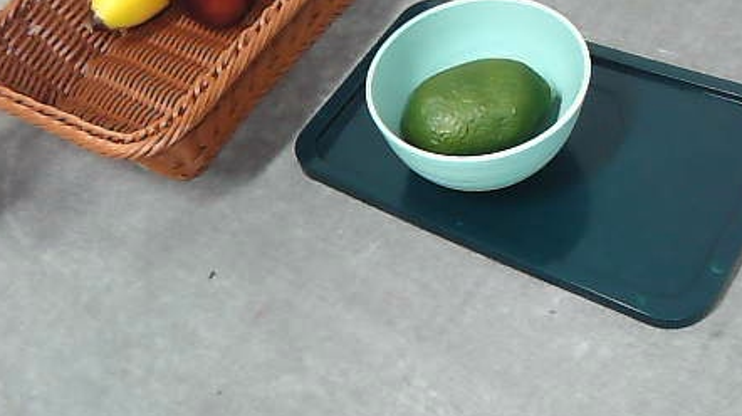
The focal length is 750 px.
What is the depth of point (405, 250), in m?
0.428
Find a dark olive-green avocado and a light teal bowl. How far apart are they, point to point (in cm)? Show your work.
Dark olive-green avocado: pixel (477, 104), depth ≈ 39.9 cm
Light teal bowl: pixel (561, 52), depth ≈ 41.0 cm
Gap in the image plane ≈ 5.6 cm
Depth gap = 41.0 − 39.9 = 1.1 cm
Straight-line distance = √(gap in the image plane² + depth gap²) = √(5.6² + 1.1²) = 5.7 cm
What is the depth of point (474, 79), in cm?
40.6
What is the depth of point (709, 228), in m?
0.397
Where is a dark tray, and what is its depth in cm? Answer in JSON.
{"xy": [679, 168], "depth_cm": 42.0}
